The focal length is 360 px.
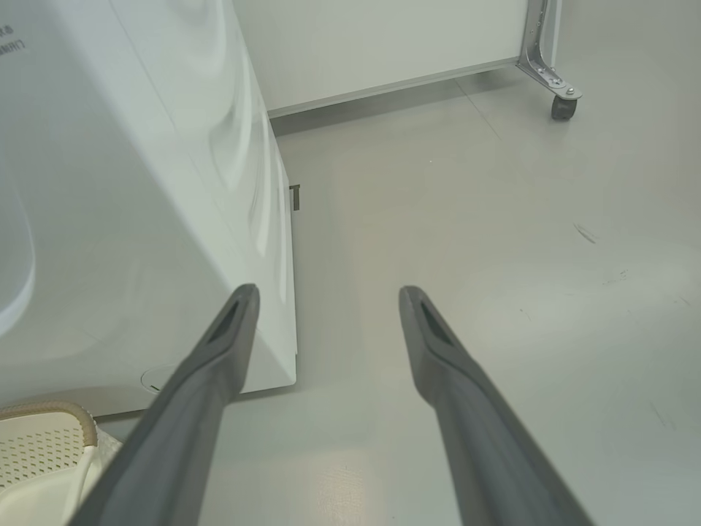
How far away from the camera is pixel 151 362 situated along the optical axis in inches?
12.78

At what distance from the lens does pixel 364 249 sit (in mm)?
580

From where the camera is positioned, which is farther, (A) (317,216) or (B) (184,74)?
(A) (317,216)

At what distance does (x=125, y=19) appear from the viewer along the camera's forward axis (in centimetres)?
17.0

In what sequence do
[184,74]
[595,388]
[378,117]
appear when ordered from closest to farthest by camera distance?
[184,74], [595,388], [378,117]

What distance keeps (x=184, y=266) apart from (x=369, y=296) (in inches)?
12.68

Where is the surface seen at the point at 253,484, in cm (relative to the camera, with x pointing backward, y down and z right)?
(-38.0, 24.1, -10.6)

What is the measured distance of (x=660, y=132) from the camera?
2.213ft

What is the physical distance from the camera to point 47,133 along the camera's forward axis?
6.07 inches

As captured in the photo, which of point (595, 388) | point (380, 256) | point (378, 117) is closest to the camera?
point (595, 388)

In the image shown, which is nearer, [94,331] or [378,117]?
[94,331]

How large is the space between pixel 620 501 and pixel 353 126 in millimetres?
745

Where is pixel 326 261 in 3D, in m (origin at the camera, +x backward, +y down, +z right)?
(-0.572, -0.002, -0.039)

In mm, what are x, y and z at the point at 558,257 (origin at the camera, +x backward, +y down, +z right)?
(-532, -8, 289)

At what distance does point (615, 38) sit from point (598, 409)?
3.120ft

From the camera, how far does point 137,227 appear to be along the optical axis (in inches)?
8.06

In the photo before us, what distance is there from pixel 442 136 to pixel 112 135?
0.682 meters

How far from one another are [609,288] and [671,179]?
261mm

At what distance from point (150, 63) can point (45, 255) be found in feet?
0.446

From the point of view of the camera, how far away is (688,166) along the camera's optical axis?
612mm

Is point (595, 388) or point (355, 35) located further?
point (355, 35)

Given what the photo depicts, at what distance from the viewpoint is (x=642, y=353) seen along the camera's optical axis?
17.03 inches

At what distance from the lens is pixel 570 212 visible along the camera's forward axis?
0.582 meters
